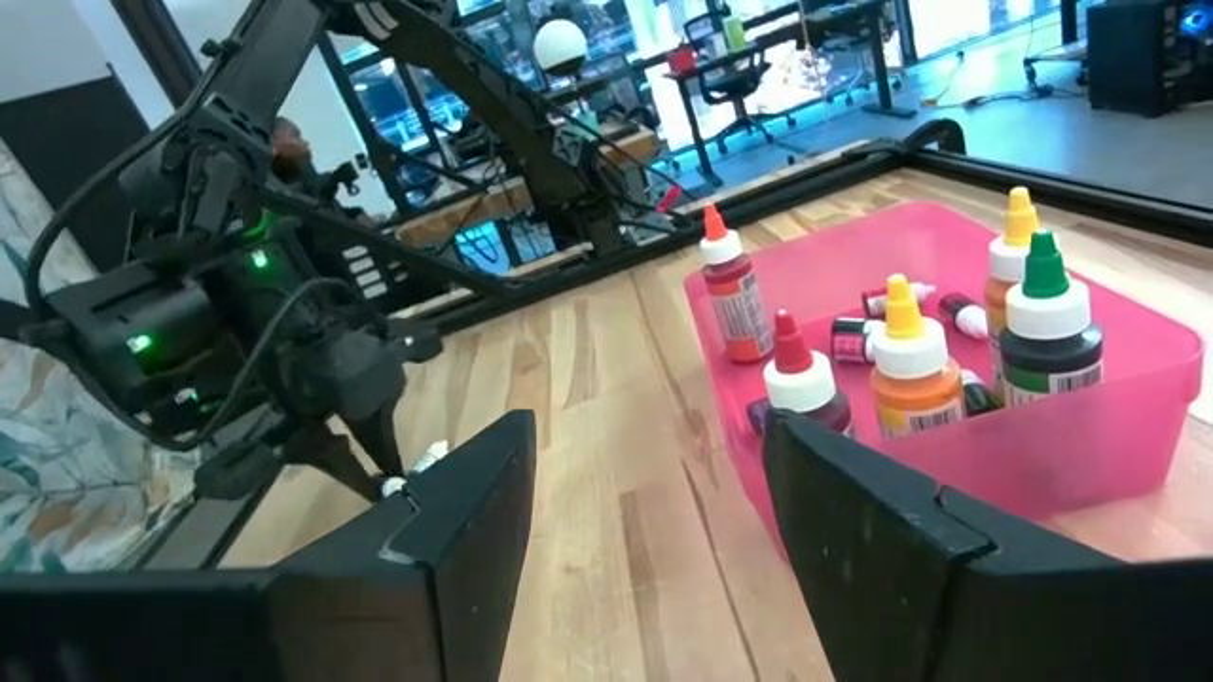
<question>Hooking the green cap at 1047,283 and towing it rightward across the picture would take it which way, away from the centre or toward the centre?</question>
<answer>Away from the centre.</answer>
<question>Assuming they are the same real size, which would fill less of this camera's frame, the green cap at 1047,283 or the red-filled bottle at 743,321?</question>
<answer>The red-filled bottle.</answer>
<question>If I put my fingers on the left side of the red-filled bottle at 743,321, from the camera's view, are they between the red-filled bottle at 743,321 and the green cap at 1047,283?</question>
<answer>No.</answer>
